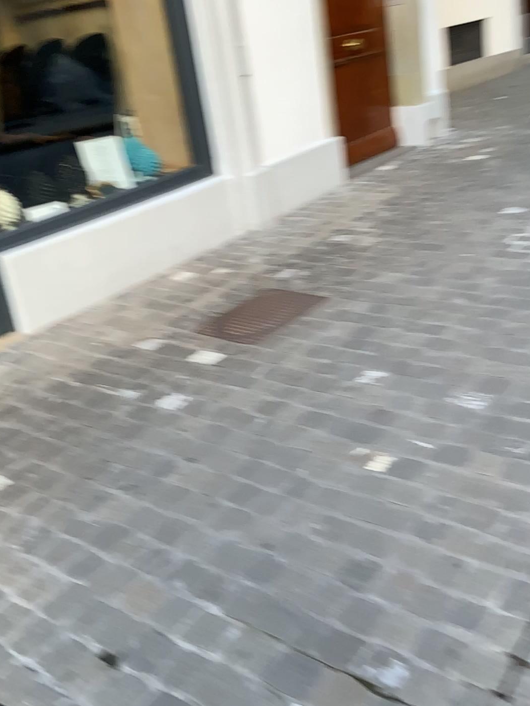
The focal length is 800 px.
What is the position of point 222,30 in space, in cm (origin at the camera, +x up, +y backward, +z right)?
(170, -416, -23)

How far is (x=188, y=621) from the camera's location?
1840 mm

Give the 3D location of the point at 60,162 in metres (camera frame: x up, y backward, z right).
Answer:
(1.04, -4.34, -1.11)

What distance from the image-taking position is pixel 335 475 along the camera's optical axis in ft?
7.53

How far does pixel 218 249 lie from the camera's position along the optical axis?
4331mm

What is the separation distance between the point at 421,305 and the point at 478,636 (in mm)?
1782

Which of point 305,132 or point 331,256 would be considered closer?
point 331,256

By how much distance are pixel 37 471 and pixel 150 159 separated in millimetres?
2498

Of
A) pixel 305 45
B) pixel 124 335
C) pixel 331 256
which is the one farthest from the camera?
pixel 305 45

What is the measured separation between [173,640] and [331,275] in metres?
2.25

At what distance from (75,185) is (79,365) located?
56.9 inches

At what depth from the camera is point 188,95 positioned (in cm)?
427

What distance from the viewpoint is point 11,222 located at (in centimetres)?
358

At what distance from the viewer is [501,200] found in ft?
14.5

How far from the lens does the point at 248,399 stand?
2775 millimetres

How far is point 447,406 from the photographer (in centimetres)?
253

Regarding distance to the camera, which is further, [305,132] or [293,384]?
[305,132]

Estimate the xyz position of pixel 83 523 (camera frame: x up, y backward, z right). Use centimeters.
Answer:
(-47, -223, -50)

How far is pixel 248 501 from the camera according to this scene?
7.32 feet

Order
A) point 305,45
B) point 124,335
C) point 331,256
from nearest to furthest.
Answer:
point 124,335
point 331,256
point 305,45

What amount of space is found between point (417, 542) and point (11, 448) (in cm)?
139

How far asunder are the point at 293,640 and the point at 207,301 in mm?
2103
